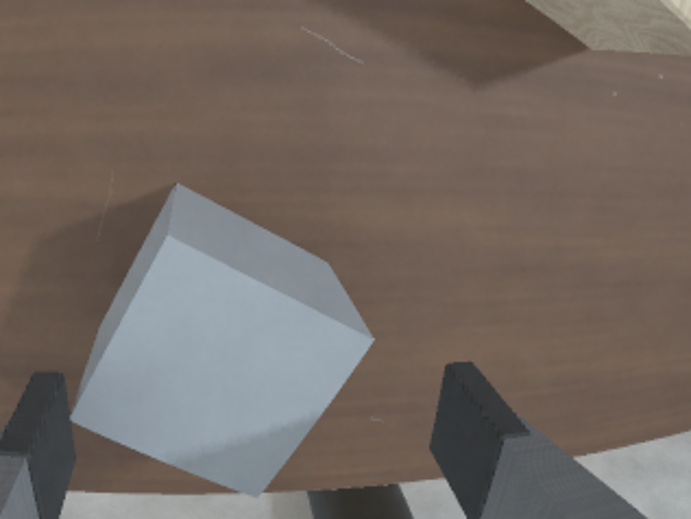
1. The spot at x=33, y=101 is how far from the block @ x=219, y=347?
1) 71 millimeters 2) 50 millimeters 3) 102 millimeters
1) 71 millimeters
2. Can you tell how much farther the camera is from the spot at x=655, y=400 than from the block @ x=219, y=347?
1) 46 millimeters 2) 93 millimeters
2) 93 millimeters
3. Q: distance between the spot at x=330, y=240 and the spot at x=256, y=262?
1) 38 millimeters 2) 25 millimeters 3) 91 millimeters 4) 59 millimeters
1) 38 millimeters
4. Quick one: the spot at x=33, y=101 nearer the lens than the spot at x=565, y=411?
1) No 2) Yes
2) Yes
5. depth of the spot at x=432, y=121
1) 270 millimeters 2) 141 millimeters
2) 141 millimeters
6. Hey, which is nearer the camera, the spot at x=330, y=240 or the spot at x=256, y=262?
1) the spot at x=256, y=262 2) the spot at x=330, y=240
1) the spot at x=256, y=262
